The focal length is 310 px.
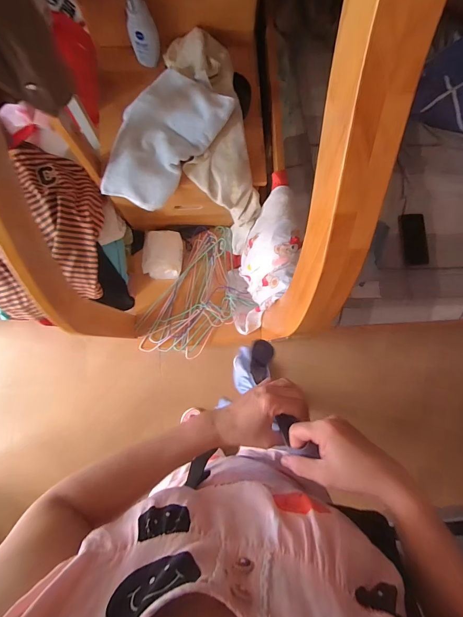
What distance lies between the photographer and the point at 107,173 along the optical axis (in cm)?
72.0

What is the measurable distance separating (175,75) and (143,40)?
0.314 ft

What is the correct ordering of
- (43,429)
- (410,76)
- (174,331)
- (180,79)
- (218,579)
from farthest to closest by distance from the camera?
(43,429), (174,331), (180,79), (410,76), (218,579)

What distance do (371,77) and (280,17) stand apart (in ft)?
3.226

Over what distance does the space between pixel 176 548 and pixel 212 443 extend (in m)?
0.141

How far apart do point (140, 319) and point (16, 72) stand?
72.6cm

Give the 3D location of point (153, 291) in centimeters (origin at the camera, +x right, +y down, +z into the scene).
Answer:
(-25.1, -5.3, 100.0)

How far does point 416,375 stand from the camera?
1.401 meters

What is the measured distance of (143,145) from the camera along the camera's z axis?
71.2cm

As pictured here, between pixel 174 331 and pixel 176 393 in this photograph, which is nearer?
pixel 174 331

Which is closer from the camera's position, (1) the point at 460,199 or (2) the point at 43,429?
(1) the point at 460,199

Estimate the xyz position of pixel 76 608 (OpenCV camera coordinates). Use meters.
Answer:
(-0.102, 0.197, 0.198)

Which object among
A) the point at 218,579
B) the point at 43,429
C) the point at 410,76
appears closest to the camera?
the point at 218,579

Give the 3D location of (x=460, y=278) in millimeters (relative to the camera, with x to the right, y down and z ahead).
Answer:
(702, -90, 966)

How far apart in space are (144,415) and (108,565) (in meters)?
1.111

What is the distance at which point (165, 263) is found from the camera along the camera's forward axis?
0.961 meters

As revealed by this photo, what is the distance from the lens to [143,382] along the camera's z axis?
4.226 feet

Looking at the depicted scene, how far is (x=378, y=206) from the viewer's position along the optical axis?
0.347 m

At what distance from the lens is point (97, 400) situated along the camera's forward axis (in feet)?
4.205

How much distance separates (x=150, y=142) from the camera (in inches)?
28.04

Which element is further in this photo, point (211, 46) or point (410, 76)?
point (211, 46)

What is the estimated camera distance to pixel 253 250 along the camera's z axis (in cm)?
77.5

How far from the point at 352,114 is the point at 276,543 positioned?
389 mm
